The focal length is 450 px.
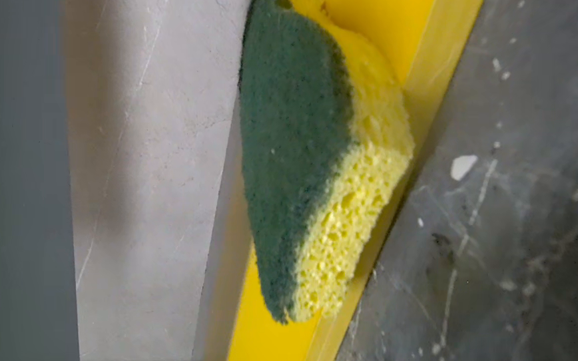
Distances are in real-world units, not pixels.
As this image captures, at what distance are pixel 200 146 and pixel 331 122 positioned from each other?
0.47 metres

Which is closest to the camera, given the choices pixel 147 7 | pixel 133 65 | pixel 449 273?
pixel 449 273

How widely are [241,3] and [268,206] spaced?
36.3 centimetres

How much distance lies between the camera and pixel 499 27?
0.09 m

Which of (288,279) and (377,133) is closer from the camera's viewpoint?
(377,133)

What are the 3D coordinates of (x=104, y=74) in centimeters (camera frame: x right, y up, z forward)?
(-19.1, 10.4, 47.6)

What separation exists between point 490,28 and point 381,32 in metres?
0.03

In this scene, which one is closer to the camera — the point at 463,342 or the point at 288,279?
the point at 463,342

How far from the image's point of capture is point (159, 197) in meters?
0.59

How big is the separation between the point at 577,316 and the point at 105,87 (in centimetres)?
49.3

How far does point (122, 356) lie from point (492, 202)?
0.83 metres

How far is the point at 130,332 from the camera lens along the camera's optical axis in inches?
30.23

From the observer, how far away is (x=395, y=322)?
0.421ft

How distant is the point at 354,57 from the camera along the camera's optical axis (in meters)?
0.11

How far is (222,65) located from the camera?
0.49 metres

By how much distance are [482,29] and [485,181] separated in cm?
3.2

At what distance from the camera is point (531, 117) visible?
8.3 centimetres

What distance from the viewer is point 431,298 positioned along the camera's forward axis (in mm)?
112

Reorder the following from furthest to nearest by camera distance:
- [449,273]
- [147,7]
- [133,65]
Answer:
[133,65]
[147,7]
[449,273]

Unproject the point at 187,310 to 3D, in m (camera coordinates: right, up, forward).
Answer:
(-0.163, -0.196, 0.754)

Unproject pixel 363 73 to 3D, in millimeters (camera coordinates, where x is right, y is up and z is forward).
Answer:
(18, 24, 106)

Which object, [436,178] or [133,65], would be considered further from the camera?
[133,65]

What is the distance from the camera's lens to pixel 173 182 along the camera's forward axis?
58.0 cm
